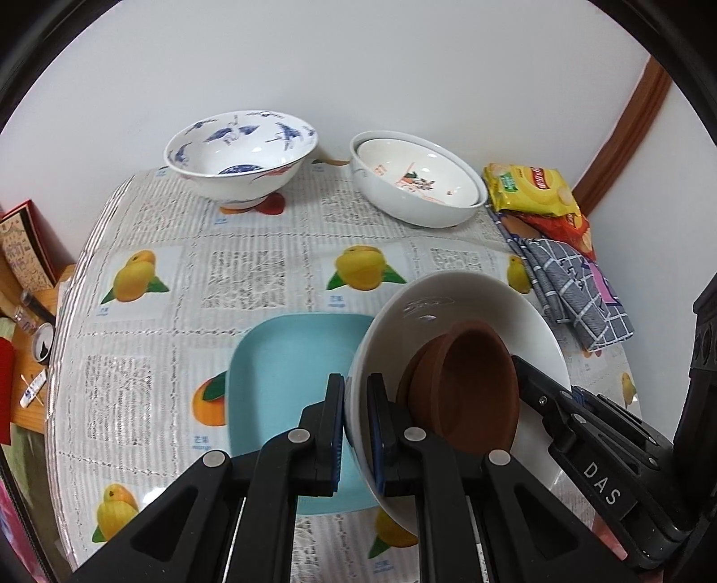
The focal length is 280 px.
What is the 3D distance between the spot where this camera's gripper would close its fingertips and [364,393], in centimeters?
3.3

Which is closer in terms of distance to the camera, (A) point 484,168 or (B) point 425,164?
(B) point 425,164

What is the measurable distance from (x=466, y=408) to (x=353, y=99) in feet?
1.337

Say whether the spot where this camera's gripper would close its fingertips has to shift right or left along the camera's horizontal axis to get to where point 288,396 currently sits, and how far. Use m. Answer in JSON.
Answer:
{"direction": "left", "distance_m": 0.049}

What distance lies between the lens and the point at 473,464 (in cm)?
6.7

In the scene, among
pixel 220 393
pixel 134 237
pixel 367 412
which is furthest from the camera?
pixel 134 237

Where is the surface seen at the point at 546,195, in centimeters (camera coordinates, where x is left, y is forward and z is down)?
(-33.3, 36.1, -20.2)

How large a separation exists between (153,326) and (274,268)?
132 millimetres

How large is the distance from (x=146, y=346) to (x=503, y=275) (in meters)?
0.426

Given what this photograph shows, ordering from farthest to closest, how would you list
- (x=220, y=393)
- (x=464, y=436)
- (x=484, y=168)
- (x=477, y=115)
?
(x=484, y=168) > (x=477, y=115) > (x=220, y=393) > (x=464, y=436)

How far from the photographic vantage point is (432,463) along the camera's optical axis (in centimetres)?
6.4

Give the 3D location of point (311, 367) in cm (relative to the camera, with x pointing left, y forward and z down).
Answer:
(3.4, 21.2, 4.4)

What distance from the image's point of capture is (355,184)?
14.58 inches

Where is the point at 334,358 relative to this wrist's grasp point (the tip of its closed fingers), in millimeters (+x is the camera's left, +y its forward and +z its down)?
(16, 88, 2)

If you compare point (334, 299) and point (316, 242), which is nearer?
point (334, 299)

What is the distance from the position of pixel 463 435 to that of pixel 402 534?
5.05 inches

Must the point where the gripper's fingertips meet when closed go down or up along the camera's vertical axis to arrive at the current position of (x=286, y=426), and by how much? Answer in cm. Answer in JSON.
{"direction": "down", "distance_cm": 4.9}

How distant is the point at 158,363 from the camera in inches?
7.47

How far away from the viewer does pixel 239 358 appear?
0.179 m

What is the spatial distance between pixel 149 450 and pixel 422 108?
0.540m

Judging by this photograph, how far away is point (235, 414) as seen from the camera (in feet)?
0.528

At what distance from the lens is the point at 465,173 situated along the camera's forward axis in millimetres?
356

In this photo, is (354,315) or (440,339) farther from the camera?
(354,315)

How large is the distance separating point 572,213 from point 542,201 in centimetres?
6.8

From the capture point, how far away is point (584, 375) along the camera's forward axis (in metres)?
0.293

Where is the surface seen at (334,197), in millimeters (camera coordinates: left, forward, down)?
(25, 339, -150)

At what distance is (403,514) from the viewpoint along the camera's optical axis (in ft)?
0.242
